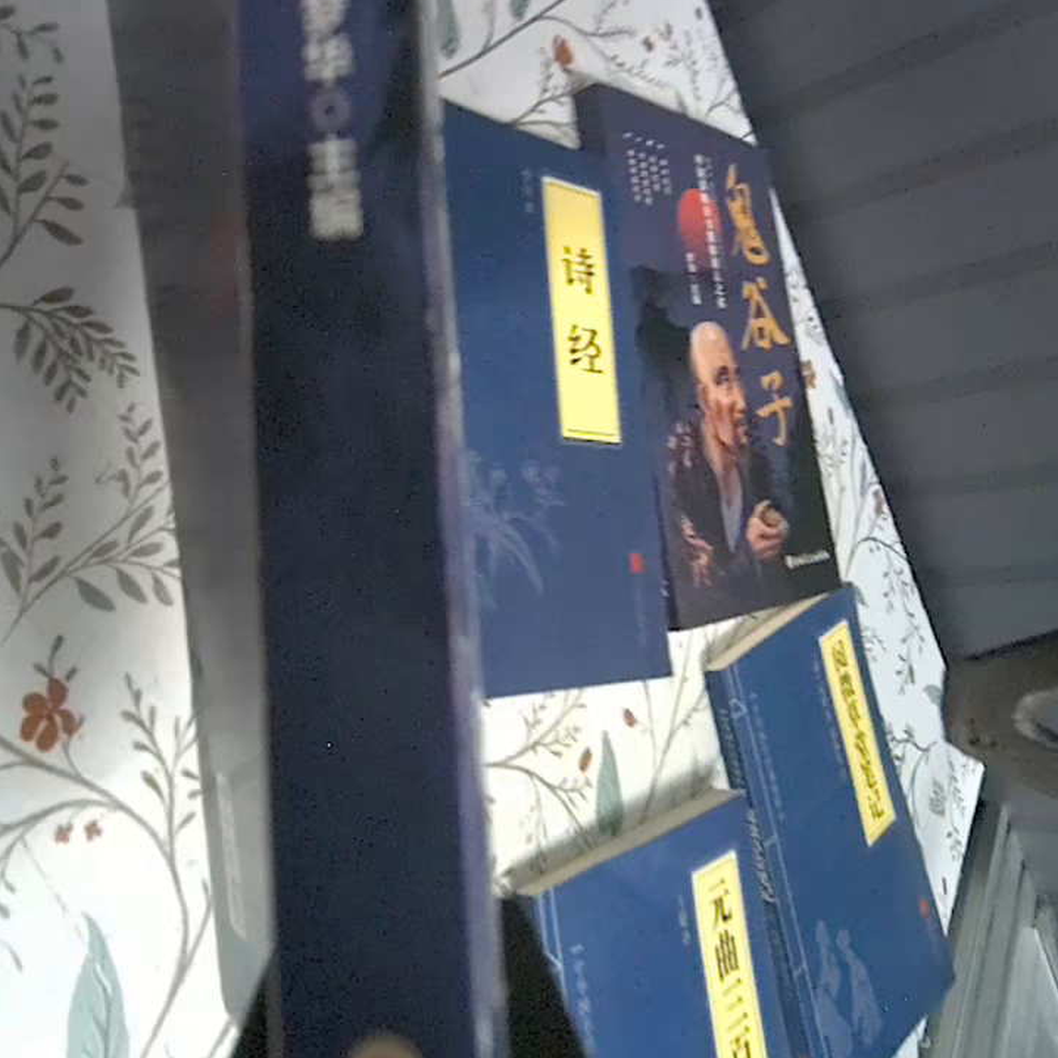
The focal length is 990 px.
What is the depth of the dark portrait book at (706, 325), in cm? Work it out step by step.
Physical span ≈ 21.0 cm
Endpoints: (667, 108), (758, 609)
Span in pixels = sqrt((758 - 667)^2 + (609 - 108)^2) = 509 px
Distance from the camera = focal length * physical span / span in pixels = 990 * 21.0 / 509 = 40.8 cm
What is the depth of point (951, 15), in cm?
49.5
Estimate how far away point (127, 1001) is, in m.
0.213
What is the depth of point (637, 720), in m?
0.370
